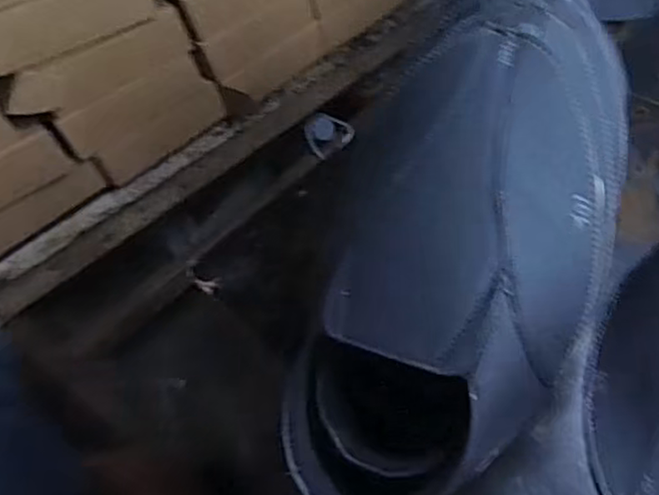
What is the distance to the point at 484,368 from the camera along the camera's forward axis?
0.35 m

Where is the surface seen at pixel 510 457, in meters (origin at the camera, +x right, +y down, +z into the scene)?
(0.120, 0.136, 0.425)

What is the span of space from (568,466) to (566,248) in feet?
0.48

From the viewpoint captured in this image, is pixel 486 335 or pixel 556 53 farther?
pixel 556 53

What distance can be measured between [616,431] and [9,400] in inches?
41.37

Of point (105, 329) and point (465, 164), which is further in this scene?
point (105, 329)

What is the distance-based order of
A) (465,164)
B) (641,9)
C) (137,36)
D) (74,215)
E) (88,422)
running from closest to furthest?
(465,164) → (641,9) → (137,36) → (74,215) → (88,422)

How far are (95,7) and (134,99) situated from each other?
0.15m

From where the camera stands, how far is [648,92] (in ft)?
1.90

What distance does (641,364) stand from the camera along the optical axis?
1.358ft

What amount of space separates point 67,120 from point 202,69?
195 millimetres

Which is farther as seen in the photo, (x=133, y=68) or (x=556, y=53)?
(x=133, y=68)

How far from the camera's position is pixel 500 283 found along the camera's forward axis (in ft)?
1.16

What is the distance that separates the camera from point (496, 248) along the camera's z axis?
0.36 m

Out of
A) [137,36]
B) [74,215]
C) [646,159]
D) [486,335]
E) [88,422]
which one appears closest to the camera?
[486,335]

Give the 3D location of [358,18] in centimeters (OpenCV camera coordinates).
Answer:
(5.4, -41.3, 114.1)

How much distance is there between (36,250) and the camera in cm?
104.5

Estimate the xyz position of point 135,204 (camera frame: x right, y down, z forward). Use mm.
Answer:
(-295, -73, 1107)

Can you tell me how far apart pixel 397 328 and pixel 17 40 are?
0.68m

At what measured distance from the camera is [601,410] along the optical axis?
0.42m

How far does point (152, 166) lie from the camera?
3.551 ft

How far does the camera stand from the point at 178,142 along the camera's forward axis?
1.08m

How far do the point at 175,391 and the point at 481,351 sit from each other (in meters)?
1.08
